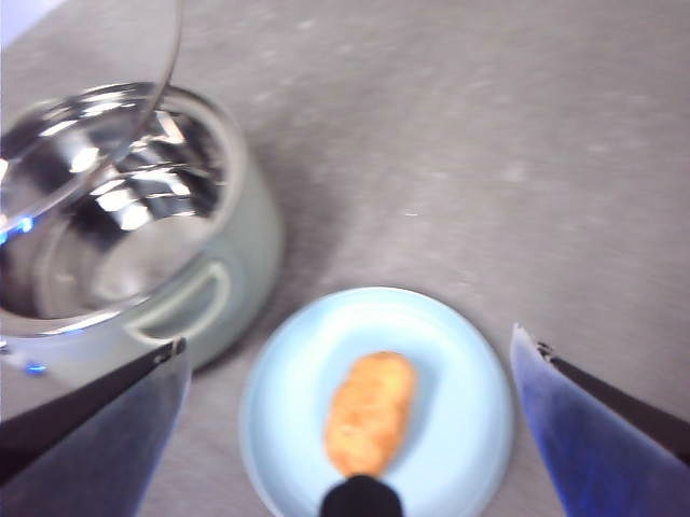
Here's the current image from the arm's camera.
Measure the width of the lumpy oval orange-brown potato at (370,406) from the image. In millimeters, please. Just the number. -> 53
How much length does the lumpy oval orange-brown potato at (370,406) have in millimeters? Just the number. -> 83
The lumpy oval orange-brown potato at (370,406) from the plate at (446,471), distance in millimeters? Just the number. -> 82
